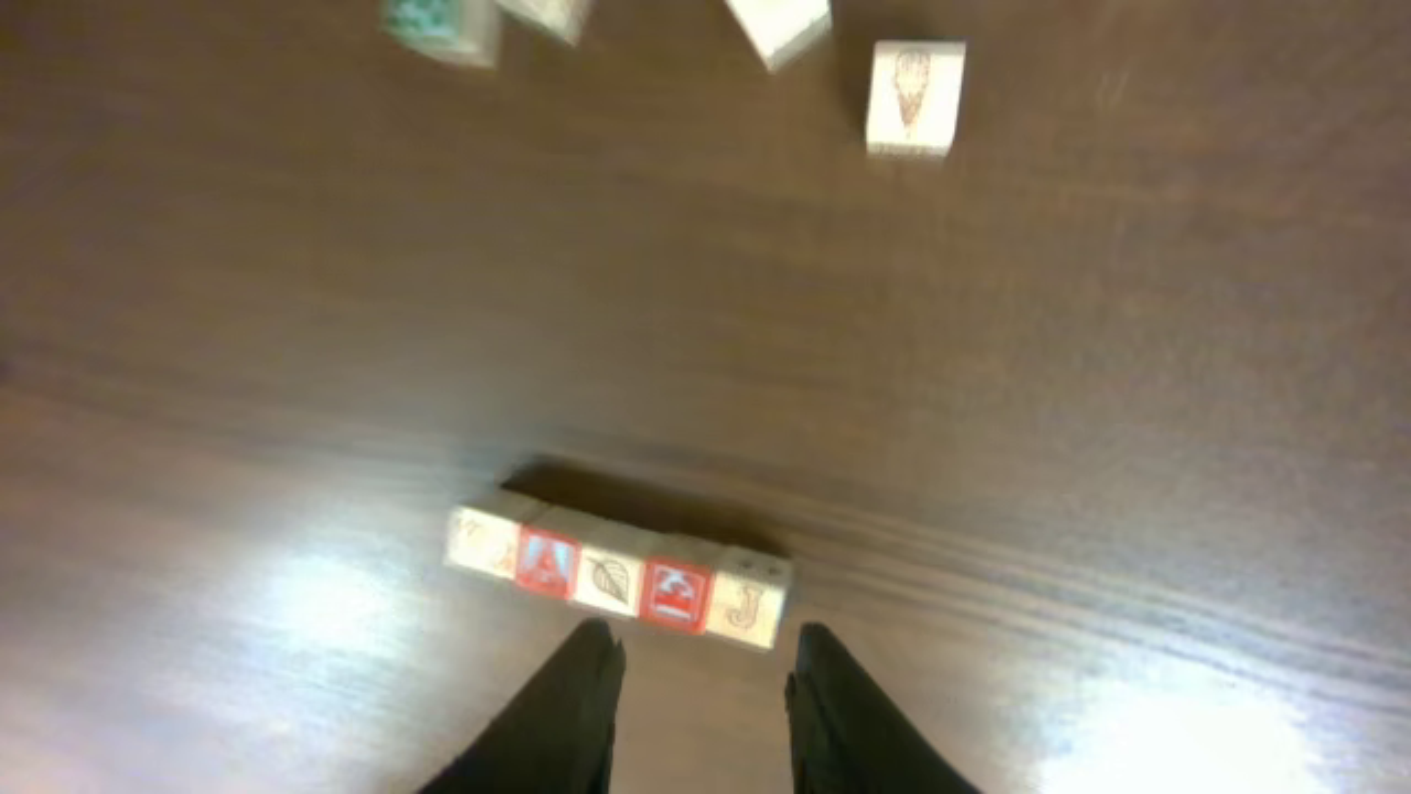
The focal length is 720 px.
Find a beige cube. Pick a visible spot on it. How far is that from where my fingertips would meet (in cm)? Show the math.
Where the fingertips would meet: at (697, 657), depth ≈ 9.5 cm
Beige cube: at (918, 67), depth ≈ 24.5 cm
Ahead = object depth - fingertip depth = 24.5 - 9.5 = 15.0 cm
Right of the fingertips ≈ 7.5 cm
Down from the fingertips ≈ -14.7 cm
Distance = sqrt(ahead^2 + right^2 + down^2) = sqrt(15.0^2 + 7.5^2 + (-14.7)^2) = 22.3 cm
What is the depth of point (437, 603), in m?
0.372
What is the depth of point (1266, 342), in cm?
26.1
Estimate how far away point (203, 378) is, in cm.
38.2
